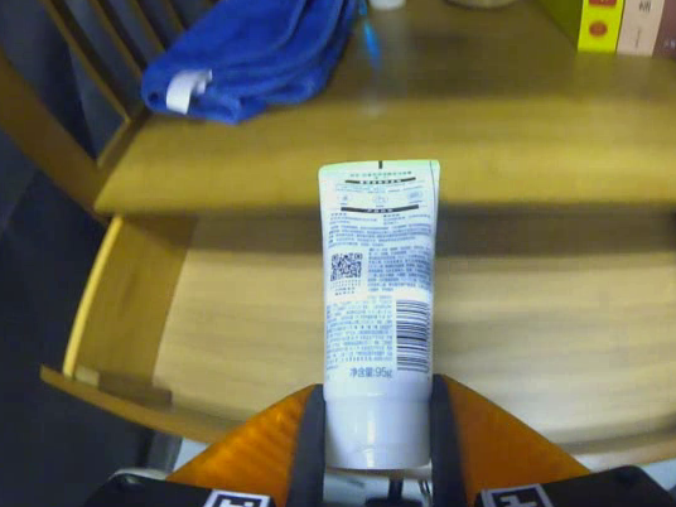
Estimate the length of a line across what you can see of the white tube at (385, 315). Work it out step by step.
True span ≈ 3.7 cm
Edges: (324, 315), (433, 315)
Span in pixels = 433 - 324 = 109 px
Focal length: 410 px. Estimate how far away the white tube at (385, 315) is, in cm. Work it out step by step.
Distance from the camera = focal length * true span / span in pixels = 410 * 3.7 / 109 = 13.9 cm
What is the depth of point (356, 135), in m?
0.297
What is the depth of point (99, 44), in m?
0.254
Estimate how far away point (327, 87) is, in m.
0.332
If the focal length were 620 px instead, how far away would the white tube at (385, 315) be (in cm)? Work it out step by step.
Distance from the camera = focal length * true span / span in pixels = 620 * 3.7 / 109 = 21.0 cm
